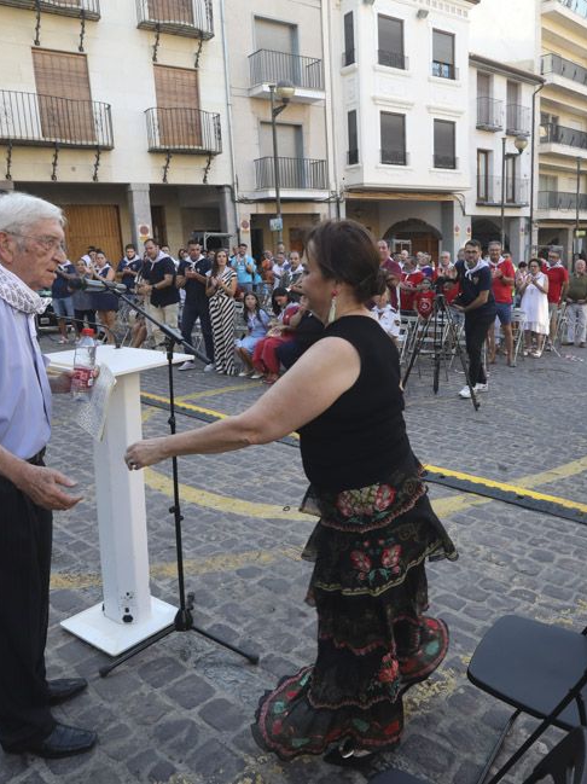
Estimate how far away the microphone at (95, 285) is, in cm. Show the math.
Edges: (71, 283), (127, 289)
True size across the line of sight ≈ 23.0 cm
Size in pixels = √((127 - 71)² + (289 - 283)²) = 56 px
Focal length ≈ 640 px
Depth = focal length × true size / size in pixels = 640 × 23.0 / 56 = 262.9 cm
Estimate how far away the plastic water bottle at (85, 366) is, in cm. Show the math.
Edges: (86, 327), (79, 397)
True size across the line of sight ≈ 28.4 cm
Size in pixels = √((86 - 79)² + (397 - 327)²) = 70 px
Depth = focal length × true size / size in pixels = 640 × 28.4 / 70 = 259.7 cm
